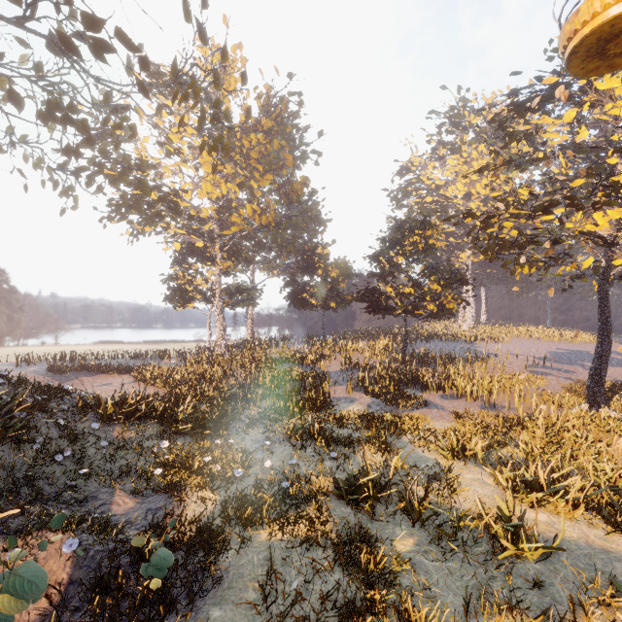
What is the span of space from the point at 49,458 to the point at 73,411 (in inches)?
108

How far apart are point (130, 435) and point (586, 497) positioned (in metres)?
13.7

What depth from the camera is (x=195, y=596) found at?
5926 mm

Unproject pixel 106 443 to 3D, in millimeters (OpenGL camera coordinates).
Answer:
(-6701, -4346, -10188)

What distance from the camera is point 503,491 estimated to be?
897 centimetres

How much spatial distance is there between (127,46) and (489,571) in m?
17.8

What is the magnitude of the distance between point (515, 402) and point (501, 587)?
1342 cm

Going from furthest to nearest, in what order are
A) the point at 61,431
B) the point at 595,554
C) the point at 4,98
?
the point at 4,98, the point at 61,431, the point at 595,554

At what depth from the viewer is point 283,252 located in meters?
40.3

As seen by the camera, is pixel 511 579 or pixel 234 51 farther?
pixel 234 51

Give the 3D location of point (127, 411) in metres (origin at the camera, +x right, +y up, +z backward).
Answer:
(-7.09, -3.89, -12.04)

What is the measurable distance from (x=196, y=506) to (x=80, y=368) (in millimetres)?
25001

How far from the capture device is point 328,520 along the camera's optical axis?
7.76 meters

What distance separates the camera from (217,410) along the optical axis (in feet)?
48.6

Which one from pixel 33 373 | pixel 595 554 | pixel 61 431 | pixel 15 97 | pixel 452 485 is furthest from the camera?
pixel 33 373

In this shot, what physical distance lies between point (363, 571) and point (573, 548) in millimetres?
4695

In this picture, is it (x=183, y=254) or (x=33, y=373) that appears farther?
(x=183, y=254)

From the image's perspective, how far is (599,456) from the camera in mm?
11453

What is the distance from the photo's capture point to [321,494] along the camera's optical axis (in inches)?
353

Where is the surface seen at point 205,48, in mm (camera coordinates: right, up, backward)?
(-10765, 26839, -31750)

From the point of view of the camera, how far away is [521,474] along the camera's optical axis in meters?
8.88

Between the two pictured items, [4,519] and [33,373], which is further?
[33,373]

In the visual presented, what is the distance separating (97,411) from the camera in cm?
1138
